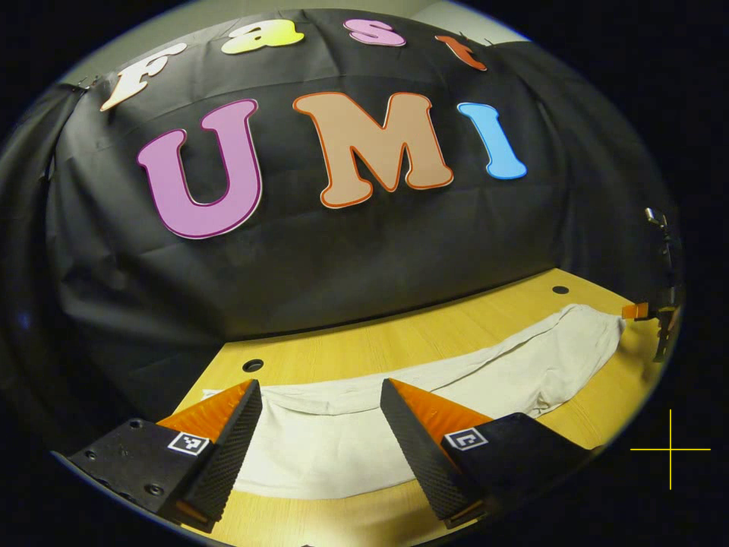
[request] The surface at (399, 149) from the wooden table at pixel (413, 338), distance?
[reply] 45.4 centimetres.
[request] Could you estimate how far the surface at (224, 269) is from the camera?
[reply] 45.4 centimetres.
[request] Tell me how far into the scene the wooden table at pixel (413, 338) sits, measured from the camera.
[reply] 50.8 centimetres.
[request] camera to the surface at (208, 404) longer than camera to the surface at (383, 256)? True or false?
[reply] False.
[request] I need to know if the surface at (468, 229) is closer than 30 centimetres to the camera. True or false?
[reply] False.
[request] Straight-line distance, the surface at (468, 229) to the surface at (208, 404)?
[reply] 59.1 centimetres.
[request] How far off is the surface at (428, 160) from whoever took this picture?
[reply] 46.4 centimetres.
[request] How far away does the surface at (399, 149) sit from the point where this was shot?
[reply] 44.2 centimetres.
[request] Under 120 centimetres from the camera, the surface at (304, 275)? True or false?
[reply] True.
